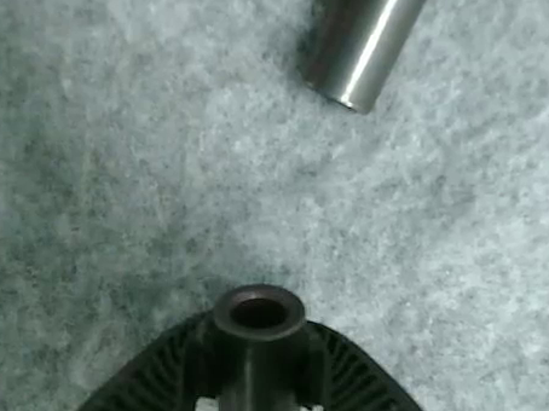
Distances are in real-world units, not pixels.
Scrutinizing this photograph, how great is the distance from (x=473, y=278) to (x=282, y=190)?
52 mm

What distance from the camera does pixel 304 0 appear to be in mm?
134

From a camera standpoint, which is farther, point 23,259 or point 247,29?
point 23,259

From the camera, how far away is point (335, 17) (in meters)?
0.12

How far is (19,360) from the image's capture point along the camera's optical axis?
0.538ft

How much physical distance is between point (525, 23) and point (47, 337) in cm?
15.1

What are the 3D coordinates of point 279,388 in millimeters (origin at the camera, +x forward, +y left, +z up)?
(108, -1, -37)

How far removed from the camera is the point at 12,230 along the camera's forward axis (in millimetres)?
159

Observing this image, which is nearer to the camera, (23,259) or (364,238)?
(364,238)

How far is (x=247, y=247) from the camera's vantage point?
0.14 m

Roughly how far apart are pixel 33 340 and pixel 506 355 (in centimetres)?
13.2

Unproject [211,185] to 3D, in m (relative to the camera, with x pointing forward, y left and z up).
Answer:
(0.144, 0.017, 0.005)

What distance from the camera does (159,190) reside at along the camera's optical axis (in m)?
0.15

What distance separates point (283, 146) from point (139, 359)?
0.206 feet

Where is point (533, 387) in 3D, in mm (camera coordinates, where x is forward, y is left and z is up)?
(132, -64, -45)

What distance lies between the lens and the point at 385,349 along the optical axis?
13.9cm

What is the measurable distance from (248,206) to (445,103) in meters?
0.06

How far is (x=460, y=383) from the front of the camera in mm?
136

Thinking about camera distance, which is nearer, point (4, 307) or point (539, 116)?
point (539, 116)

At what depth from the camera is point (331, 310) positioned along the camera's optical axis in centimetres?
14.1

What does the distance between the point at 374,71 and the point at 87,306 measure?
4.00 inches
